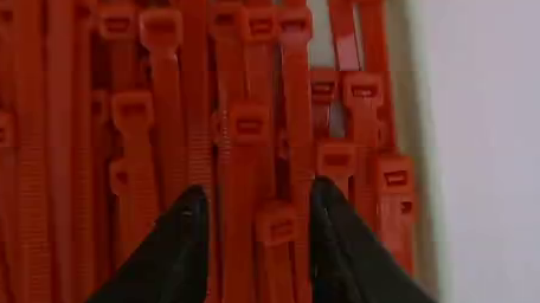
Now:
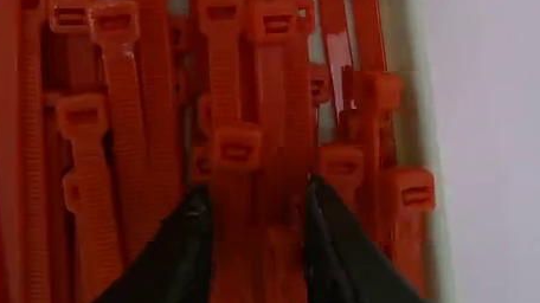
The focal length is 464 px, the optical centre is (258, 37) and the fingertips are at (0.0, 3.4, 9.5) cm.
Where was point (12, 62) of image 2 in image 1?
[66, 64]
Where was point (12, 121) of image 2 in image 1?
[66, 115]
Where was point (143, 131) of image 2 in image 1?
[185, 125]
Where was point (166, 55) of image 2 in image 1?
[204, 58]
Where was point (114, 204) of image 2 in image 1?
[156, 188]
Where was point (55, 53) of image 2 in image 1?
[99, 57]
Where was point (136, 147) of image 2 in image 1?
[178, 139]
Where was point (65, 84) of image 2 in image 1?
[108, 84]
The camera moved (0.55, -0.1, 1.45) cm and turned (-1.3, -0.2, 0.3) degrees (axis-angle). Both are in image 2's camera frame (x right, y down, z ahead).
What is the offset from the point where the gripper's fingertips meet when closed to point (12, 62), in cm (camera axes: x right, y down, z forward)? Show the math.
Same point in image 1: (66, 64)
Lens distortion: small
Corrected for the turn = (66, 64) rotated by (1.3, 0.2, -0.3) degrees = (68, 54)
Parallax in x = 68 - 12 = 56 px
Pixels from centre = 68 - 258 = -190 px
Depth = (focal length · move right - pixels from centre · move ahead) / parallax = (464 · 0.55 - (-190) · 1.45) / 56 = (255.2 - (-275.5)) / 56 = 530.7 / 56 = 9.5 cm
Right of the camera = (x - centre x) · depth / focal length = (12 - 258) · 9.5 / 464 = -5.0 cm
Down from the camera = (y - centre y) · depth / focal length = (62 - 37) · 9.5 / 464 = 0.5 cm
From the fingertips = (right, down, depth) - fingertips = (-5.0, 0.5, 9.5) - (0.0, 3.4, 9.5) = (-5.0, -2.9, 0.0) cm
Would closing now pinch that exact spot? no
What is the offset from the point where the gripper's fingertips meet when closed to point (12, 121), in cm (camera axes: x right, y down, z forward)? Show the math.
Same point in image 1: (66, 115)
Lens distortion: small
Corrected for the turn = (66, 115) rotated by (1.3, 0.2, -0.3) degrees = (69, 105)
Parallax in x = 69 - 12 = 57 px
Pixels from centre = 69 - 258 = -189 px
Depth = (focal length · move right - pixels from centre · move ahead) / parallax = (464 · 0.55 - (-189) · 1.45) / 57 = (255.2 - (-274.05)) / 57 = 529.25 / 57 = 9.3 cm
Right of the camera = (x - centre x) · depth / focal length = (12 - 258) · 9.3 / 464 = -4.9 cm
Down from the camera = (y - centre y) · depth / focal length = (121 - 37) · 9.3 / 464 = 1.7 cm
From the fingertips = (right, down, depth) - fingertips = (-4.9, 1.7, 9.3) - (0.0, 3.4, 9.5) = (-4.9, -1.7, -0.2) cm
Would closing now pinch that exact spot? no
